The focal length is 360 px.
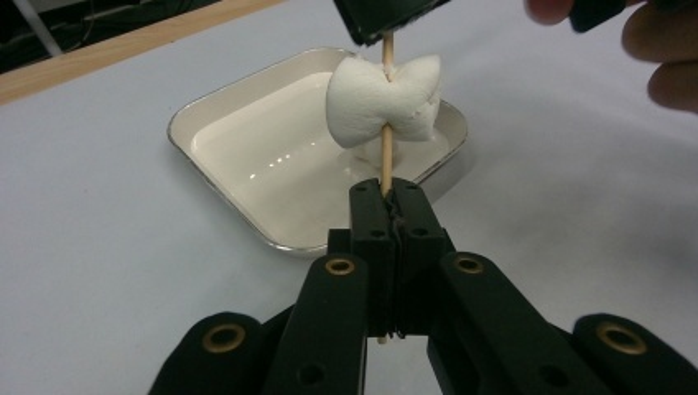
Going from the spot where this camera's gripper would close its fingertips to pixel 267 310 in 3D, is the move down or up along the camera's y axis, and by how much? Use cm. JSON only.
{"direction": "down", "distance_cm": 4.6}

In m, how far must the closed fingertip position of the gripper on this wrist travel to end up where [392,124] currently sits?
0.034

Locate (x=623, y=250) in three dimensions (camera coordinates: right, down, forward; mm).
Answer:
(145, 28, 187)

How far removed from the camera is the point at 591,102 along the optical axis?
0.268 meters

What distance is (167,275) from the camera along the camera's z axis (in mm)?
180

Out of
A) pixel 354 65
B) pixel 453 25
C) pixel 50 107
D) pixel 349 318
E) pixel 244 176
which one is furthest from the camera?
pixel 453 25

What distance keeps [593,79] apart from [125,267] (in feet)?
1.168

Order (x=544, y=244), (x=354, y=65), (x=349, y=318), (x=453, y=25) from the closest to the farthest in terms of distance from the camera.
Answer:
(x=349, y=318), (x=354, y=65), (x=544, y=244), (x=453, y=25)

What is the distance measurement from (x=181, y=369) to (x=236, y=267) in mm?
137

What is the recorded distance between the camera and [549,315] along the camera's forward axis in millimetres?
166

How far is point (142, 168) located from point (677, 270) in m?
0.308

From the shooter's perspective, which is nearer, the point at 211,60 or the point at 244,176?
the point at 244,176

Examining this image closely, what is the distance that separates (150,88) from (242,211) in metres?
0.172

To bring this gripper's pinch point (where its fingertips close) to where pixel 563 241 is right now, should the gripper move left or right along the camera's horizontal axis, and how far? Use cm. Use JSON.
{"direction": "right", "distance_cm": 10.6}

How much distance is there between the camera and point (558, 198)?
210 millimetres

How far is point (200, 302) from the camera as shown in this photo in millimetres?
171

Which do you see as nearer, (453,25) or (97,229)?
(97,229)

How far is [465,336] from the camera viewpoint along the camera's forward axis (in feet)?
0.201

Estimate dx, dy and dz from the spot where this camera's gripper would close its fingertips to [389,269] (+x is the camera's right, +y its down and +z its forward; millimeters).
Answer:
(-1, 8, -34)

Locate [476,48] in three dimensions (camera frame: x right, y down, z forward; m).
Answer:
(0.114, -0.134, 0.319)

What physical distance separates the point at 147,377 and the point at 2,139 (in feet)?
0.715

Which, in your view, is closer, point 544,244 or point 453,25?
point 544,244

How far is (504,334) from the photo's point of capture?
0.055 m

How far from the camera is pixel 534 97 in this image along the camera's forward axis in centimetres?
27.3

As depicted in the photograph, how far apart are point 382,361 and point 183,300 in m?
0.098

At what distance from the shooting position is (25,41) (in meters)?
1.483

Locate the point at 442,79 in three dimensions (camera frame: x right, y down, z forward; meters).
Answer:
(0.075, -0.096, 0.288)
